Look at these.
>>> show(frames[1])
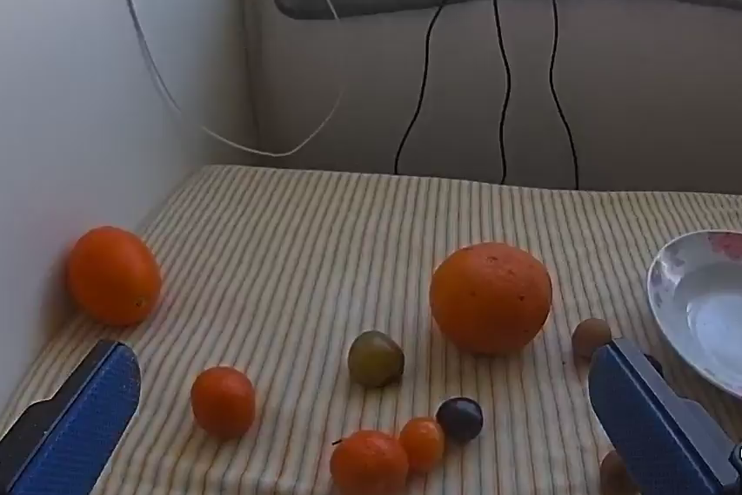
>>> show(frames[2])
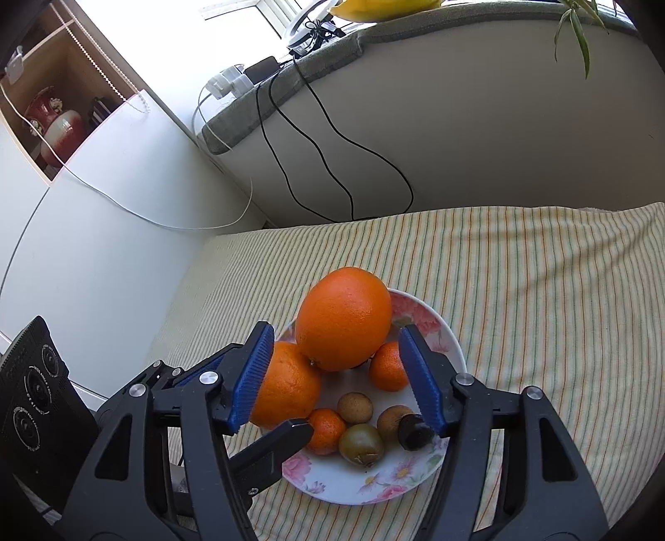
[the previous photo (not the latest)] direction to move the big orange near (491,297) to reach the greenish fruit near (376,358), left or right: left
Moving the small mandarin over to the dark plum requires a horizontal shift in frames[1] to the right.
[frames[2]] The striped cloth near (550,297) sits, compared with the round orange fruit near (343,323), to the right in the photo.
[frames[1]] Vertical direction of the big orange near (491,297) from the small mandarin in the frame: up
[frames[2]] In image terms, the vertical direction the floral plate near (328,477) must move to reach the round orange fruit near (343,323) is up.
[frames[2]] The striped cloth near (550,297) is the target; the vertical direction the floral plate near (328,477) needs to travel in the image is up.
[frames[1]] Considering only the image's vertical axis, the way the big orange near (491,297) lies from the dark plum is up.
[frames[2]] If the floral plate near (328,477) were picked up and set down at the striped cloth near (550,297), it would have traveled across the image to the right.
